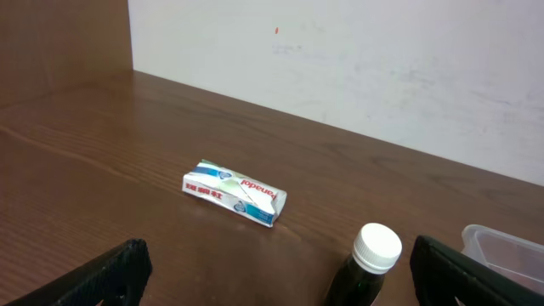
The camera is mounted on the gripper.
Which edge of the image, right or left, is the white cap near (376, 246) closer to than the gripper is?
right
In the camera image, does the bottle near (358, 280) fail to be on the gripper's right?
no
